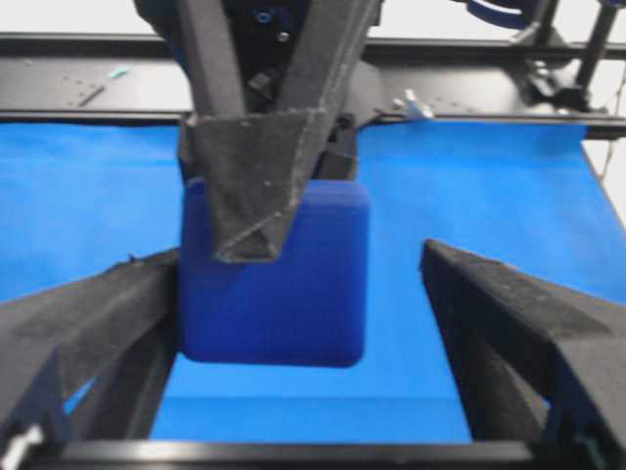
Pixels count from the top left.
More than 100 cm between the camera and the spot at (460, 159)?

nope

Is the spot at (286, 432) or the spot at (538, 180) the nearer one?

the spot at (286, 432)

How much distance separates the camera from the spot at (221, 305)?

13.2 cm

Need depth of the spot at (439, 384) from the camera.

45.0 cm

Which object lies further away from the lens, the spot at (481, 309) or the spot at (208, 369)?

the spot at (208, 369)

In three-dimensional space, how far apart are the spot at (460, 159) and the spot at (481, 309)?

53.4 cm

